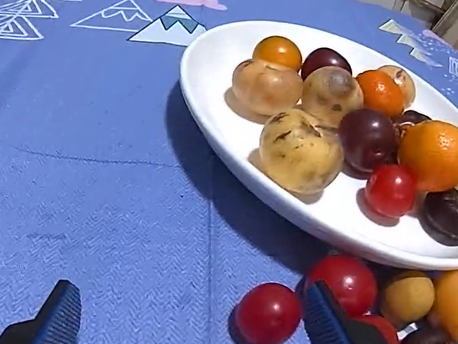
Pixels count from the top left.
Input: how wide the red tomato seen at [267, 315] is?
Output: Probably around 0.026 meters.
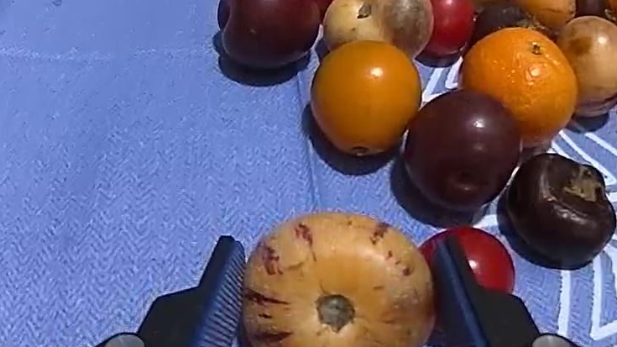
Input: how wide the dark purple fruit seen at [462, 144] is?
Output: Probably around 0.036 meters.
